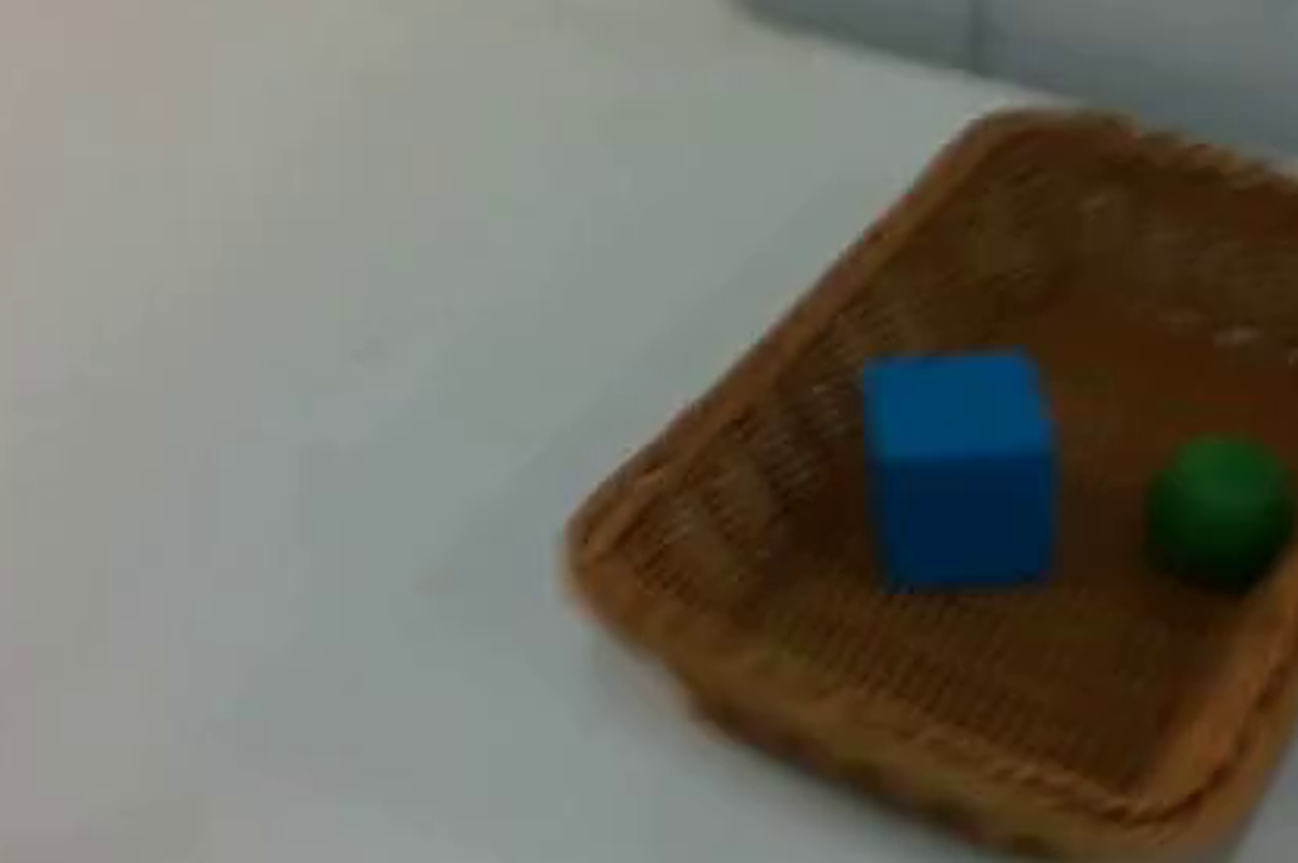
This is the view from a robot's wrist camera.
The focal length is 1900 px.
After the green ball and the blue cube at pixel (958, 464) trade places, the blue cube at pixel (958, 464) ends up on which side of where it started in the image, right or left?
Right.

If paper is unrolled rightward across the image from beyond both, which of the green ball or the blue cube at pixel (958, 464) vanishes under it first?
The blue cube.

